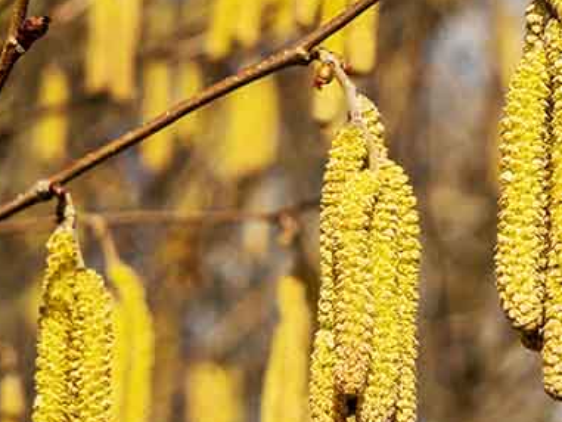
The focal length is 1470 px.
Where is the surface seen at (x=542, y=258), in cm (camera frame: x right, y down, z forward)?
(18, 3, 101)

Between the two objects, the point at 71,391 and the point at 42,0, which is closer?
the point at 71,391

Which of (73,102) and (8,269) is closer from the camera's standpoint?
(73,102)

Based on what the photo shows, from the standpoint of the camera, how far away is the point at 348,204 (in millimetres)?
1045

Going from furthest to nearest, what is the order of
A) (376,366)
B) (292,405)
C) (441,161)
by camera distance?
(441,161) > (292,405) > (376,366)

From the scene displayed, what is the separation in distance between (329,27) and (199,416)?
2079 mm

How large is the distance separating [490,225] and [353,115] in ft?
10.3

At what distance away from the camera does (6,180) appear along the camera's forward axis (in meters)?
4.00

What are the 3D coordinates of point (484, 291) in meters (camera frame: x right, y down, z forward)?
(0.62, 0.25, 4.48)

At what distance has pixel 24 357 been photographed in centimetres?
478

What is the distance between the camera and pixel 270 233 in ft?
15.0

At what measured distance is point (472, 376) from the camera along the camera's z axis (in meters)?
3.97

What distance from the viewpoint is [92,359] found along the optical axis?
1153mm

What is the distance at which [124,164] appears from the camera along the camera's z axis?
4984 mm

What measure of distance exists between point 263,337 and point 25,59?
6.38ft

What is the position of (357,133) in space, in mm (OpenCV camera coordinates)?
(57, -58, 1101)

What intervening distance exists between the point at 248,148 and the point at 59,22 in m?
0.43

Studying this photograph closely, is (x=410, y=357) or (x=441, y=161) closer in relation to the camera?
(x=410, y=357)

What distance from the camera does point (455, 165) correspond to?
6.09 m

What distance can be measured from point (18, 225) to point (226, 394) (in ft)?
4.09

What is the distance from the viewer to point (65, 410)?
1136mm

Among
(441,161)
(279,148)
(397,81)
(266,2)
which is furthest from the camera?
(441,161)

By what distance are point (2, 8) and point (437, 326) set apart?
2.29 m
